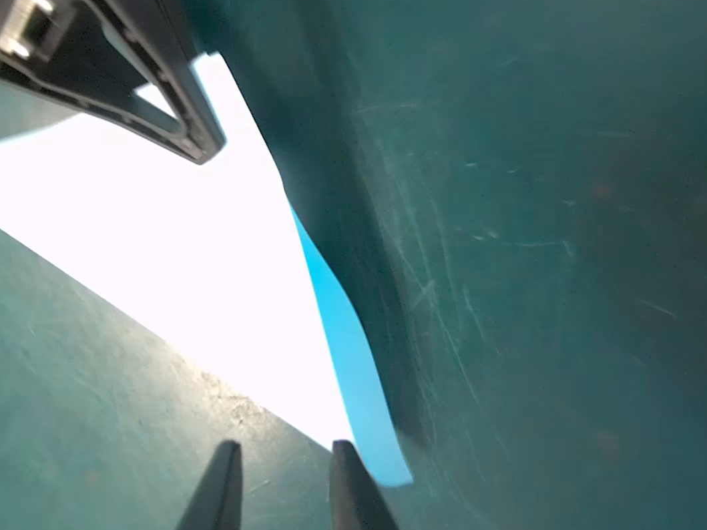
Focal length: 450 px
Distance of point (607, 288) relative to point (697, 398), in inches?
2.0 in.
What's the camera-distance offset of point (129, 494) beyond point (697, 398), in inches?
1.6 in.
Estimate depth: point (209, 492). Answer in inches.
3.3 in.
How long would a straight line from point (332, 348) to point (17, 252) be, in inches?
7.3 in.
Measure point (477, 112) to point (129, 494), straight line. Answer in inches.
10.1 in.
